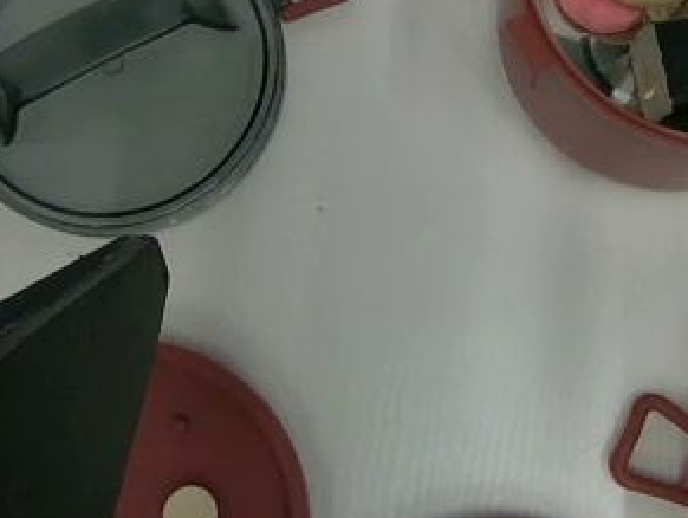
**Tell me which of the point at (27, 441) and the point at (599, 303) sits nearer to the lens.**
point at (27, 441)

**Could you estimate how far the point at (431, 8) is from the camera? I need it in millimeters.**
405

**Say the depth of the point at (573, 400). I need it in millimeters.**
380

**Could you tell me how far apart the point at (239, 403) and the point at (27, 441) really are? I need it in millimeters.**
270

**Find the distance between the point at (431, 8) and the point at (599, 303). I need it in millimeters.**
149

**Kindly provide the distance between the point at (393, 57) and the point at (34, 199). I need it in millimeters.**
163

**Give the depth of the point at (239, 403) relative to the camera. I need it in millimeters.**
375

